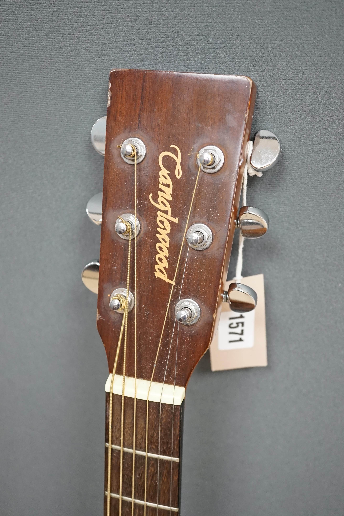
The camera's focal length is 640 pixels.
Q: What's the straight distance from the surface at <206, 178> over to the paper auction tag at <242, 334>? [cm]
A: 12.8 cm
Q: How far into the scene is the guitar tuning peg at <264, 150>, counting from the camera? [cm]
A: 35.4 cm
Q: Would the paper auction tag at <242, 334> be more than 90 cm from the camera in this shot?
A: Nope
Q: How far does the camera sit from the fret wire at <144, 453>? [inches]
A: 14.8 in
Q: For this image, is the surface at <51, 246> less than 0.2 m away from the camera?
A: Nope
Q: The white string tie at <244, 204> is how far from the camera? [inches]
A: 15.0 in
